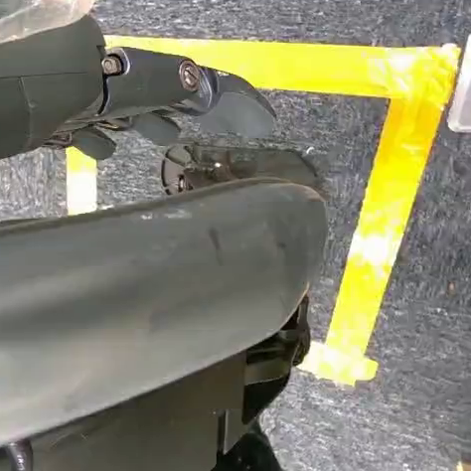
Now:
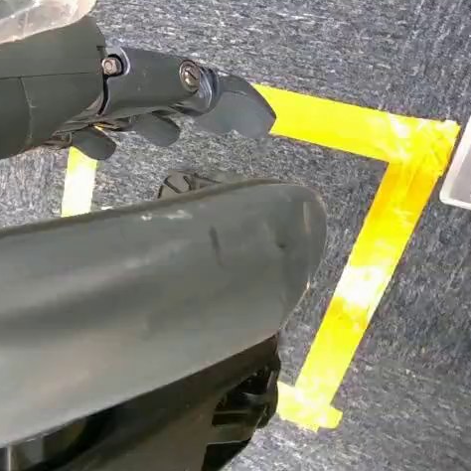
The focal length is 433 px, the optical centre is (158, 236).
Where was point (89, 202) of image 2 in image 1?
[95, 190]
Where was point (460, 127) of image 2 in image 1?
[460, 49]
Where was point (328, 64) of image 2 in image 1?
[315, 7]
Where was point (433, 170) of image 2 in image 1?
[438, 98]
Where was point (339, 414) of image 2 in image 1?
[374, 365]
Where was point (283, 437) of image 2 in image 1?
[321, 396]
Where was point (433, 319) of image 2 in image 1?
[459, 252]
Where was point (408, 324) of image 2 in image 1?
[433, 262]
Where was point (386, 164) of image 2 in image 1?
[387, 100]
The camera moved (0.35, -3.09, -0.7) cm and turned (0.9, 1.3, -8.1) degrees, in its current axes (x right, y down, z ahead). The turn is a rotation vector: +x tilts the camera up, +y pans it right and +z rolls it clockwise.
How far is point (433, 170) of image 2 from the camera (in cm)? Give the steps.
Match in image 1: (438, 98)
Lens distortion: small
With the camera's turn undone = (438, 98) rotated by (-0.9, -1.3, 8.1) degrees = (439, 147)
Shift in y = 147 - 170 = -23 px
Pixels from centre = 147 - 236 = -89 px
Depth = (focal length * move down - pixels from centre * move ahead) / shift = (433 * (-3.09) - (-89) * (-0.7)) / (-23) = (-1337.97 - 62.3) / (-23) = -1400.27 / (-23) = 60.9 cm
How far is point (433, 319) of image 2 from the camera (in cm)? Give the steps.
Match in image 1: (459, 252)
Lens distortion: small
With the camera's turn undone = (459, 252) rotated by (-0.9, -1.3, 8.1) degrees = (439, 299)
Shift in y = 299 - 319 = -20 px
Pixels from centre = 299 - 236 = 63 px
Depth = (focal length * move down - pixels from centre * move ahead) / shift = (433 * (-3.09) - 63 * (-0.7)) / (-20) = (-1337.97 - (-44.1)) / (-20) = -1293.87 / (-20) = 64.7 cm
